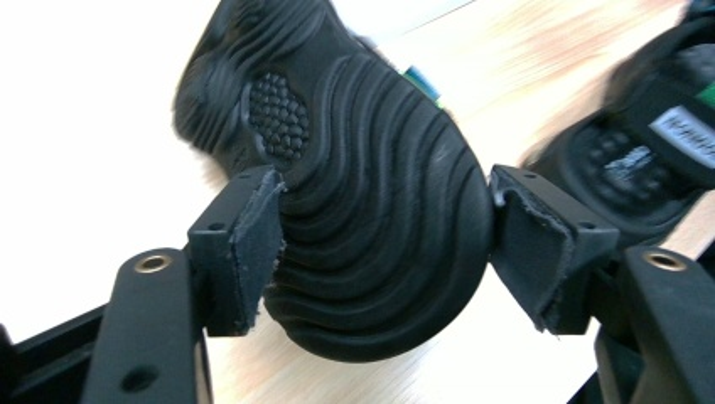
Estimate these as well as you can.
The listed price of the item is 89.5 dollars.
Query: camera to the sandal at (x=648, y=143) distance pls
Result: Around 175 millimeters.
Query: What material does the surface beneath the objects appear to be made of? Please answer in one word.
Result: Wood
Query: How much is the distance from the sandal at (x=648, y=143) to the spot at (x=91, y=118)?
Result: Around 283 millimeters.
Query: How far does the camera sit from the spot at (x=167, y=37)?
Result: Around 224 millimeters.
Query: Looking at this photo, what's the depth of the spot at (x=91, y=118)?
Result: Around 193 millimeters.
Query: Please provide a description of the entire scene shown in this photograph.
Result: A gripper with two dark, padded jaws is holding a piece of black footwear, whose sole with wavy ridges faces the camera. Another piece of black footwear, bearing a pale label, lies to the right. The surface beneath is light-coloured with a wood-like grain, and part of the view is washed out by bright light.
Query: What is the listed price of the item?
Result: 89.5 dollars
